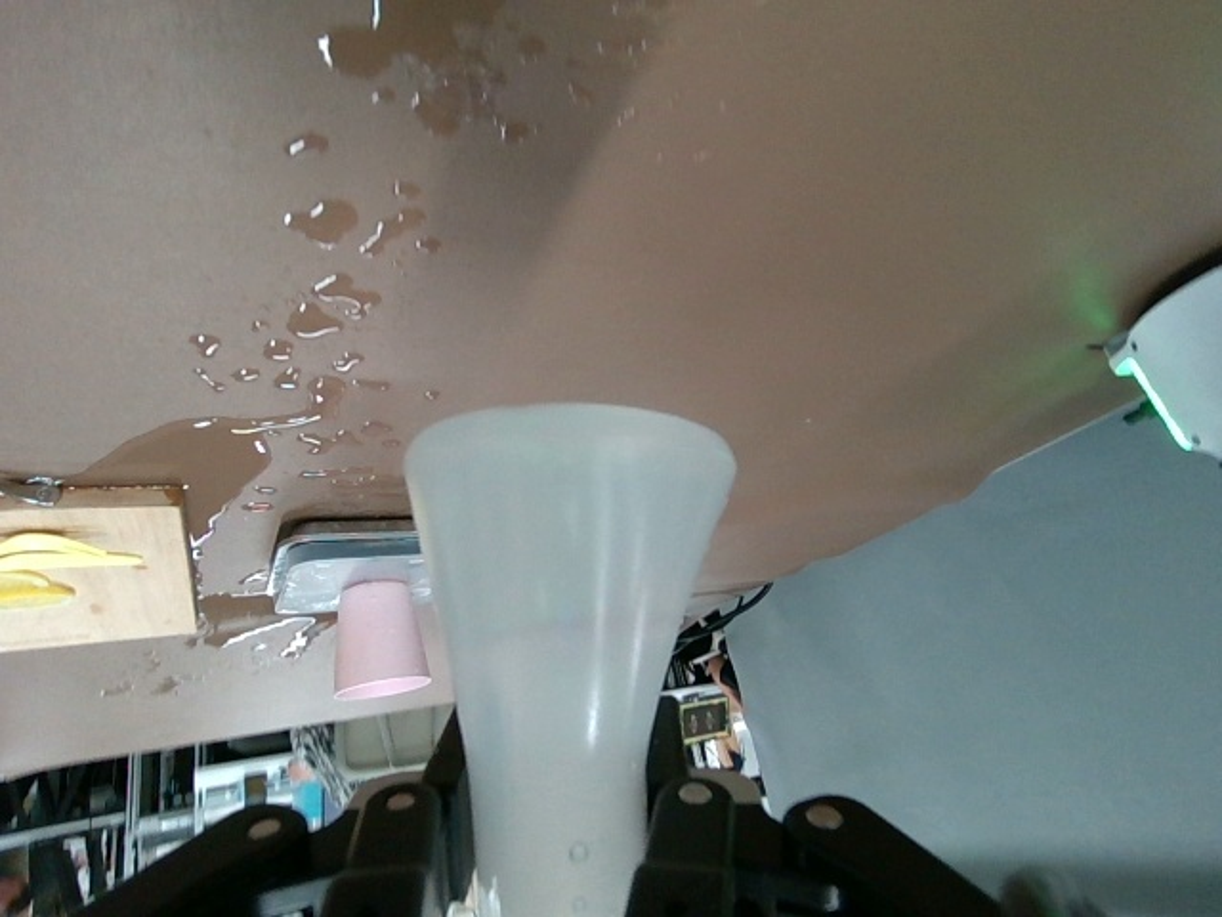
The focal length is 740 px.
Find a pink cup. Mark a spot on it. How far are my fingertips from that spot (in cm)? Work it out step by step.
Where the fingertips would meet: at (566, 730), depth ~ 16.4 cm
Pink cup: at (379, 644), depth ~ 57.8 cm
Forward = object depth - fingertip depth = 57.8 - 16.4 = 41.4 cm
Right of the fingertips ~ -17.5 cm
Down from the fingertips ~ 8.4 cm
Straight-line distance = sqrt(forward**2 + right**2 + down**2) = sqrt(41.4**2 + (-17.5)**2 + 8.4**2) = 45.7 cm
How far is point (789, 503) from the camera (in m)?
0.798
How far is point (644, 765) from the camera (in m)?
0.129
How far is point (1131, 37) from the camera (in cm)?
29.0
